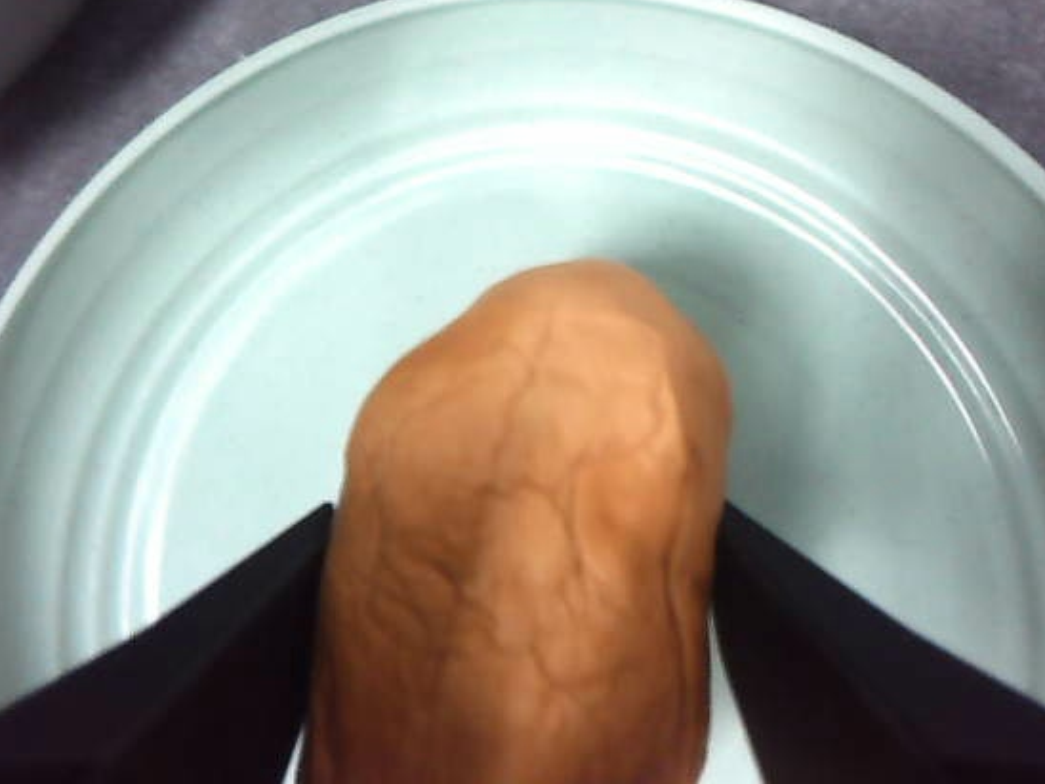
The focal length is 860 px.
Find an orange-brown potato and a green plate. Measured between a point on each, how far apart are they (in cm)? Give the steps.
Orange-brown potato: at (517, 582), depth ≈ 8.7 cm
Green plate: at (899, 288), depth ≈ 13.9 cm
Offset across the image ≈ 6.9 cm
Depth offset = 13.9 - 8.7 = 5.2 cm
Total distance = √(offset across the image² + depth offset²) = √(6.9² + 5.2²) = 8.6 cm
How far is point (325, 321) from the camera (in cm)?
16.2
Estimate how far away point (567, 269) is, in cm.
11.4
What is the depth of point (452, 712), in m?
0.085
